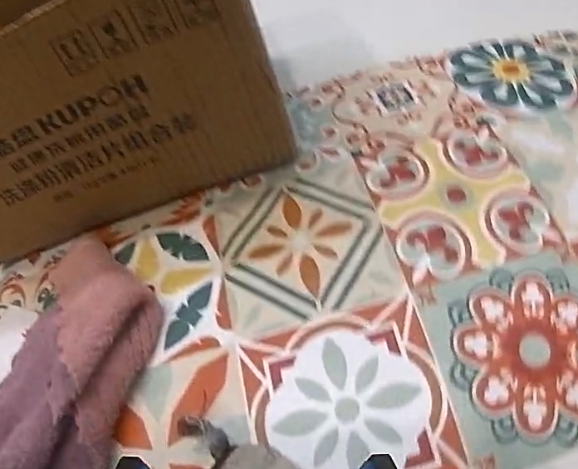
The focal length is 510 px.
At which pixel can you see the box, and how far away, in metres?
(80,111), 0.256 metres

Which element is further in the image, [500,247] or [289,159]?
[289,159]

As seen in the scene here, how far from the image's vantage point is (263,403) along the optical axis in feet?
0.742

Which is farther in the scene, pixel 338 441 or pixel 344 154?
pixel 344 154

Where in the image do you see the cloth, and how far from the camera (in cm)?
(72, 393), 21.9 cm

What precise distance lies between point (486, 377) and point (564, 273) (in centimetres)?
7.1

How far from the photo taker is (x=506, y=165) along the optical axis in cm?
28.1

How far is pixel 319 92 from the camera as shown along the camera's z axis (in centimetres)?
36.3

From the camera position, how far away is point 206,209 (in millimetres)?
314

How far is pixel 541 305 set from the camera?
22.3 centimetres

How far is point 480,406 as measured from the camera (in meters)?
0.201

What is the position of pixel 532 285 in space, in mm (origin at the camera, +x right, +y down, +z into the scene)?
(120, 20, 231)

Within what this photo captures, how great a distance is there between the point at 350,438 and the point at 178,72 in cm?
19.6

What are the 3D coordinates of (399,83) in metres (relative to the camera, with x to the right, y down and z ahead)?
(0.078, -0.109, 0.349)

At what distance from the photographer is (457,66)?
349 mm

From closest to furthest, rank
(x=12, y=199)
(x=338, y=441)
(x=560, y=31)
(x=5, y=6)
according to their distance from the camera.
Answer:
(x=338, y=441) < (x=12, y=199) < (x=5, y=6) < (x=560, y=31)

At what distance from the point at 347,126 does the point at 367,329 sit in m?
0.149

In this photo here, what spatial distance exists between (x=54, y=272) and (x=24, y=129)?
0.331 feet

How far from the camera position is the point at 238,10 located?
23.5 cm
